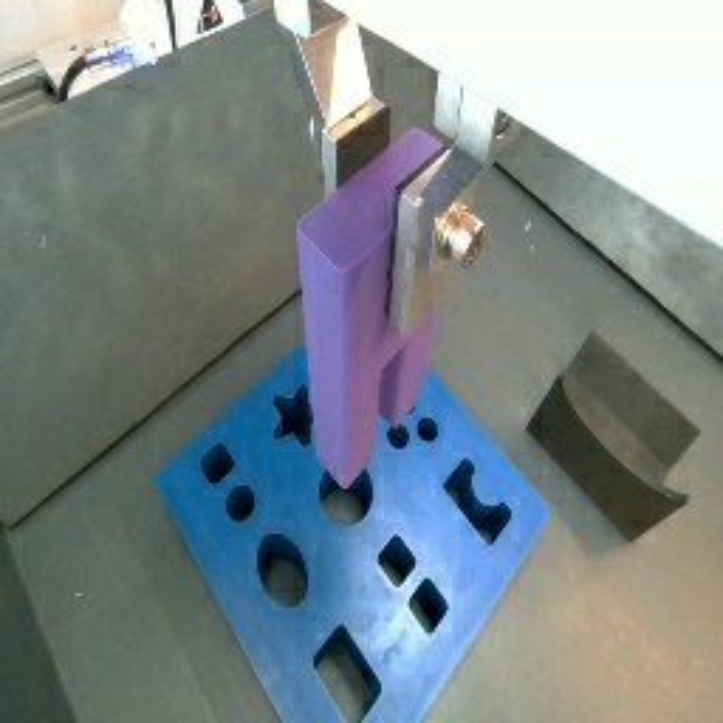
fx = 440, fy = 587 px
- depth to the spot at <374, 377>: 165 mm
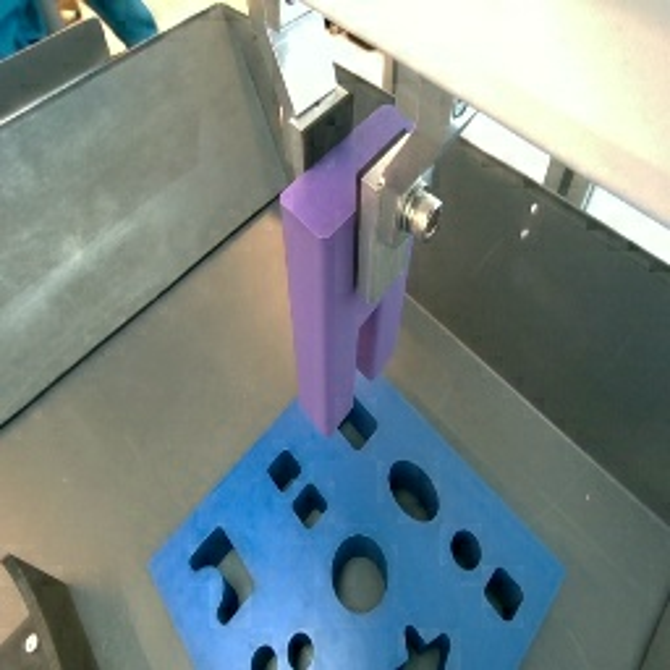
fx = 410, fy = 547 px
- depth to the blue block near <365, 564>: 346 mm
